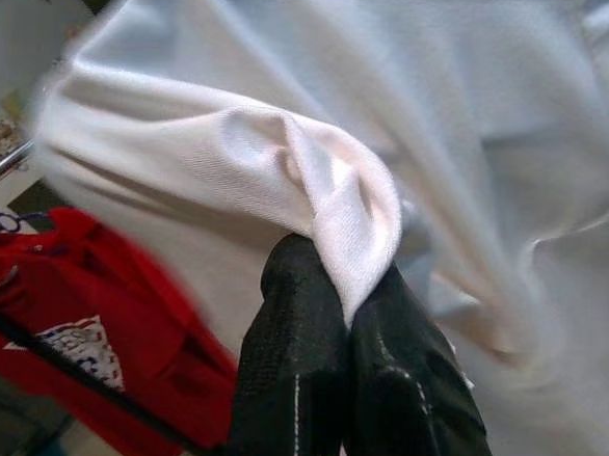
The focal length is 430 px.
Prompt: Is it the case that the point at (180, 333) lies farther from the camera than the point at (275, 169)? Answer yes or no.
Response: yes

Prompt: What depth does the camera see the point at (83, 380) at in centimetres?
Response: 77.9 centimeters from the camera.

Prompt: Next: depth of the point at (297, 49) minus depth of the point at (302, 252). [centimetres]
Response: Roughly 3.2 centimeters farther from the camera.

